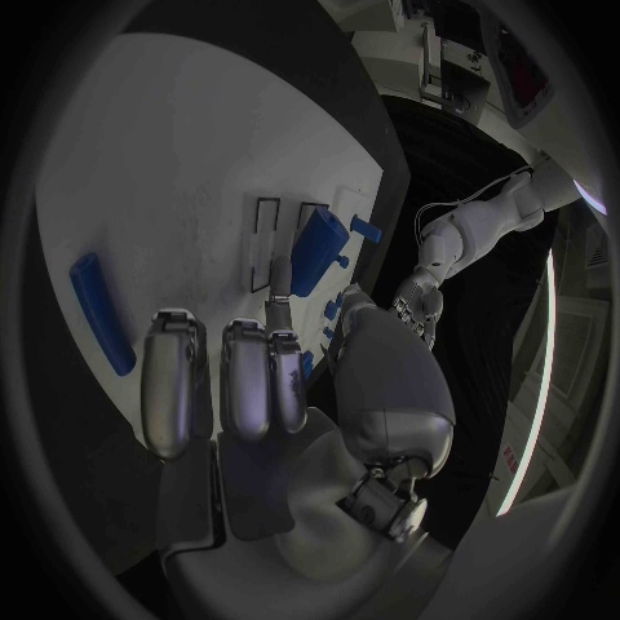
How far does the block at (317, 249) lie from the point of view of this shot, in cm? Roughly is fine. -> About 13cm from the camera.
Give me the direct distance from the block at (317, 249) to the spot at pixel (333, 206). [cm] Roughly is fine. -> It comes to 8cm.
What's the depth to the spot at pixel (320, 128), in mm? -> I'd say 119mm.
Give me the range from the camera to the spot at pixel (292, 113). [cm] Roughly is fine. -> The spot at pixel (292, 113) sits about 9cm away.
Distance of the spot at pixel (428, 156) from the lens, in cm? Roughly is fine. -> Close to 84cm.
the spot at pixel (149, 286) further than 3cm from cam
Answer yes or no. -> yes
